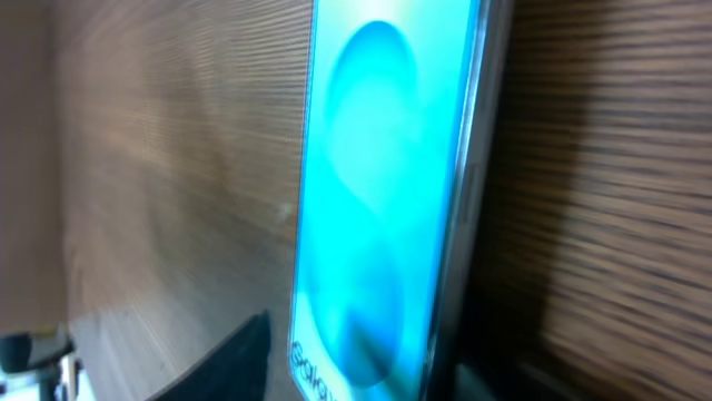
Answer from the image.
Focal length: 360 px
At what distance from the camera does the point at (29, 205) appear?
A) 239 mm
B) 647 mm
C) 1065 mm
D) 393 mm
B)
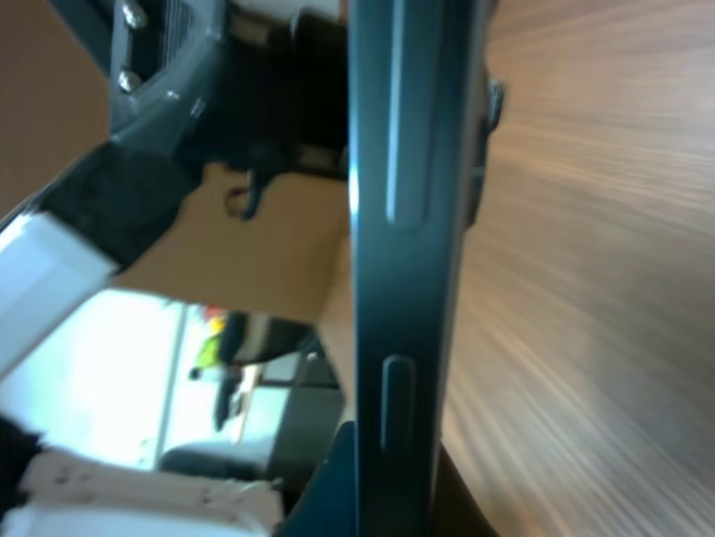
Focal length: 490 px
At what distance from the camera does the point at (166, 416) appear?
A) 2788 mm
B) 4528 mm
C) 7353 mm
A)
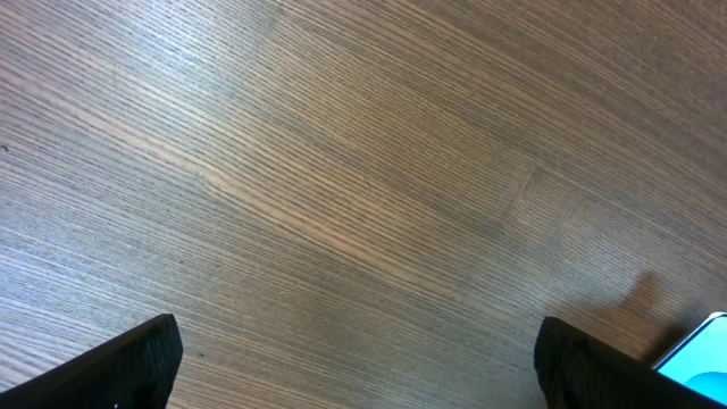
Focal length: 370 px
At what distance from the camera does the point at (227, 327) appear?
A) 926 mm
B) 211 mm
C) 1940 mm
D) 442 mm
B)
